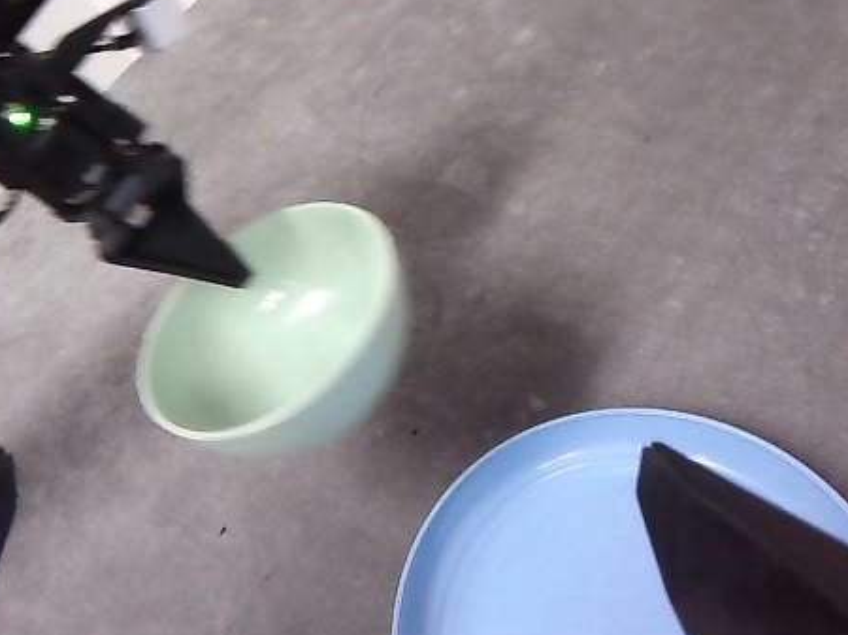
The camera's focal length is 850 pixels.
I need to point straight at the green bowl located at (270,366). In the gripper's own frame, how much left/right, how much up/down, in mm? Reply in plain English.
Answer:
In the tool frame, pointing the fingers straight at the green bowl located at (270,366) calls for a shift of 29 millimetres to the left and 133 millimetres down.
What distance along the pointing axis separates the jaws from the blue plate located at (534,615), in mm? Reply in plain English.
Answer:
Moving straight along its axis, the tool tip reaches the level of the blue plate located at (534,615) after 193 millimetres.
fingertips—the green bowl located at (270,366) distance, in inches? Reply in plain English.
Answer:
Measured at the fingertips, my distance to the green bowl located at (270,366) is 12.4 inches.
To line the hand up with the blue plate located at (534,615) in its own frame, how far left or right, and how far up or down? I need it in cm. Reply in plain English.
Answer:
Aligning the claw with the blue plate located at (534,615) in the tool frame takes 9.2 centimetres to the right and 20.8 centimetres down.
